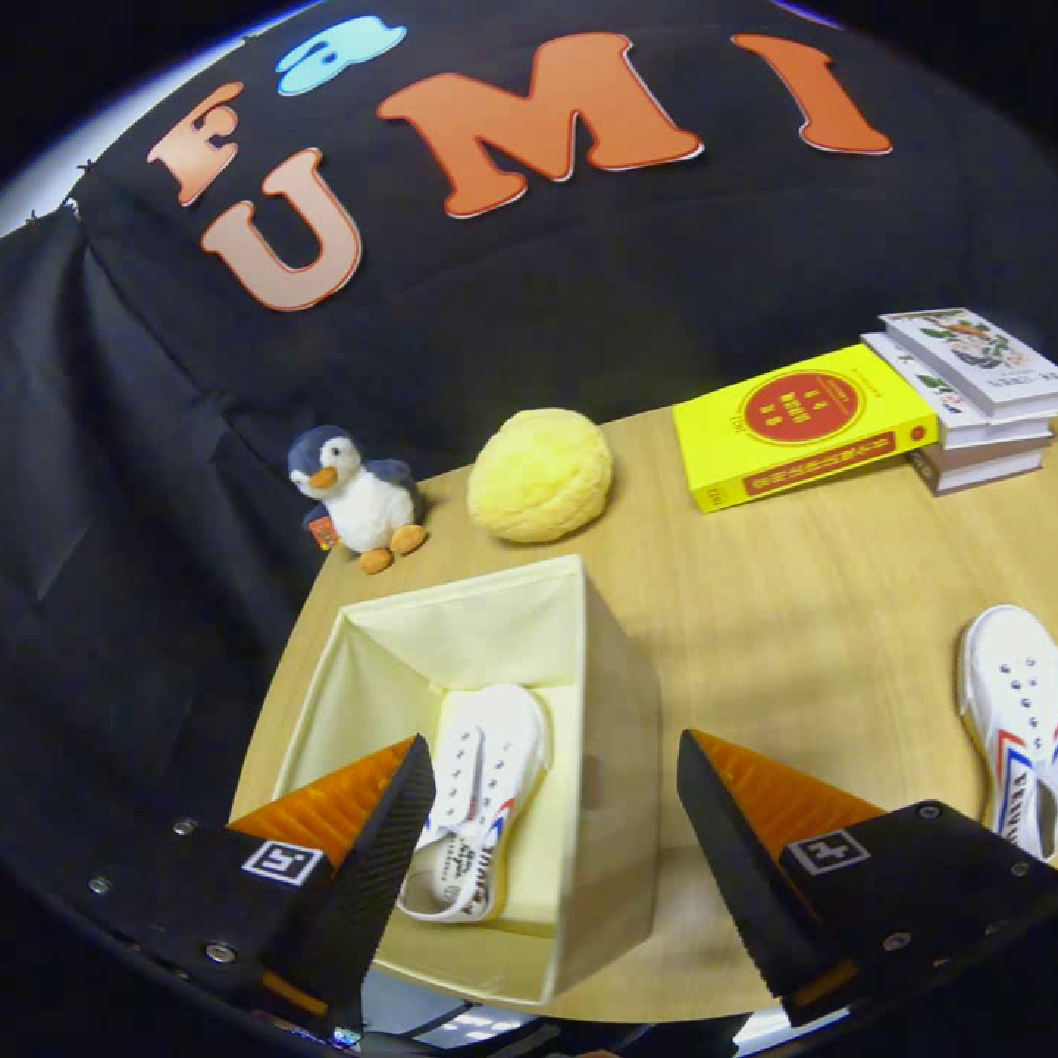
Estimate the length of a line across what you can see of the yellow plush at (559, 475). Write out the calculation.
Physical size ≈ 14.4 cm
Edge pixels: (470, 475), (612, 475)
Size in pixels = 612 − 470 = 142 px
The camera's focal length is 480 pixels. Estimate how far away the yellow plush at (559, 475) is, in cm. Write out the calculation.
Depth = focal length × physical size / size in pixels = 480 × 14.4 / 142 = 48.7 cm
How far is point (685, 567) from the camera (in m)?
0.431
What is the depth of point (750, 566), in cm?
40.1
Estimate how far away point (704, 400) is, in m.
0.537
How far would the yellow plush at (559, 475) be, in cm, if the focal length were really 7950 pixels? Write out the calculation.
Depth = focal length × physical size / size in pixels = 7950 × 14.4 / 142 = 806.2 cm
